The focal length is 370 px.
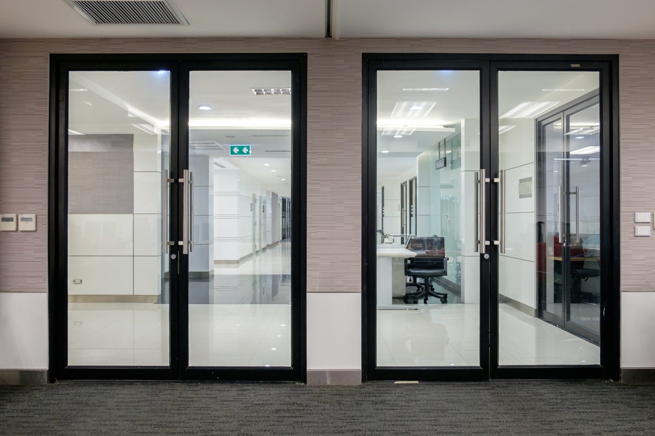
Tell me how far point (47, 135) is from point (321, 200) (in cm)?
241

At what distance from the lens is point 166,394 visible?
2.94 m

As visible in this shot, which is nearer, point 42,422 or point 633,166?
point 42,422

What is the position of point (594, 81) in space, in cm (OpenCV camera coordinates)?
(237, -121, 329)

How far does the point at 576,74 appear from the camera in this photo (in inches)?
130

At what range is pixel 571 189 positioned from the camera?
3.40 meters

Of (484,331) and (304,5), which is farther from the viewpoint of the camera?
(484,331)

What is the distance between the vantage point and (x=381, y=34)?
10.2 ft

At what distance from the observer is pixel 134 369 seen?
10.4 ft

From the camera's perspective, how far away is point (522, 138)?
3.42 metres

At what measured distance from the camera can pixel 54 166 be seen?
320cm

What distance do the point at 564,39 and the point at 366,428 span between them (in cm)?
350

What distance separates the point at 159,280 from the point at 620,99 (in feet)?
14.2

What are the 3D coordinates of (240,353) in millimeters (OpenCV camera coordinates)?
(-801, 1246, 3391)

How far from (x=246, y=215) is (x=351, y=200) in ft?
3.84

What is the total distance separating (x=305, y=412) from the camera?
2656 mm

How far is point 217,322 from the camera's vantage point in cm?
346

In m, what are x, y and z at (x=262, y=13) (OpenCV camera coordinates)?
(-0.49, -1.53, 2.75)

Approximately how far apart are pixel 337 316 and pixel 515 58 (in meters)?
2.71

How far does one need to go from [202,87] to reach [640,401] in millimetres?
4354

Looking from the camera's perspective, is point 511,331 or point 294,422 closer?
point 294,422
